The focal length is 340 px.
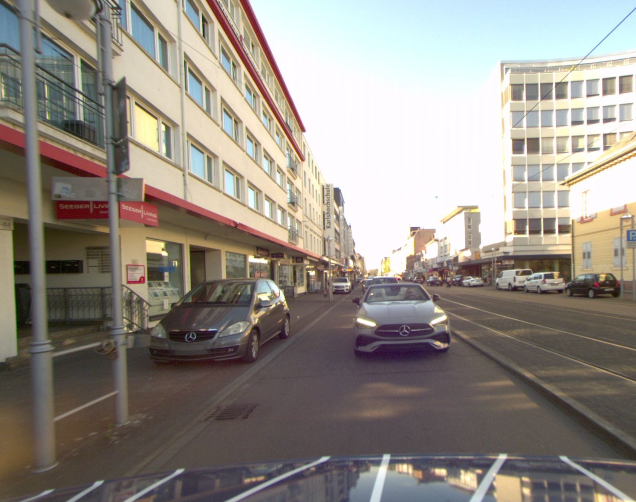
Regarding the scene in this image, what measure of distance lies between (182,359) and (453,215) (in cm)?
7390

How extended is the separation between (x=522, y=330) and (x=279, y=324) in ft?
20.9

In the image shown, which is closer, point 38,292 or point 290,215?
point 38,292

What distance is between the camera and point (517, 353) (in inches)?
227

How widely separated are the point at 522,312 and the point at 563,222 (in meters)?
33.1

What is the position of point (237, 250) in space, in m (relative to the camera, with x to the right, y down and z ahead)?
(-3.58, 0.08, 17.46)

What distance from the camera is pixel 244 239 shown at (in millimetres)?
15609

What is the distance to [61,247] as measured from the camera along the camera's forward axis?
1004 centimetres

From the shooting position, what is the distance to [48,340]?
985 cm

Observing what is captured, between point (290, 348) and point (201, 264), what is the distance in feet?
39.3

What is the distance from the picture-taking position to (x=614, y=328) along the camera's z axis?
763 cm

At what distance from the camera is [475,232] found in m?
57.2

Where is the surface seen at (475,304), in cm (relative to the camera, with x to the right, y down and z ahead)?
(772, 259, 1552)

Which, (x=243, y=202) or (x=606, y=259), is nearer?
(x=243, y=202)

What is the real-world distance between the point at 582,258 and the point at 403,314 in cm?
2579

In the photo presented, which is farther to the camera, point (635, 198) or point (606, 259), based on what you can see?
point (606, 259)

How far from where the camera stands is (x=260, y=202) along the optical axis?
21947 millimetres

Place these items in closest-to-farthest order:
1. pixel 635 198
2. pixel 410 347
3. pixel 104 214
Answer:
pixel 104 214, pixel 410 347, pixel 635 198

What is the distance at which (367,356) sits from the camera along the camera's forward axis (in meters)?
5.62

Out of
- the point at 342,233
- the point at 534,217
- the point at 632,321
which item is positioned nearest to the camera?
the point at 632,321

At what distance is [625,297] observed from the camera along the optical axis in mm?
15738

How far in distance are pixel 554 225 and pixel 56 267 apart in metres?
43.6

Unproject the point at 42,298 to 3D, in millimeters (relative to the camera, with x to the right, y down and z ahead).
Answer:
(-6596, 1256, 10036)
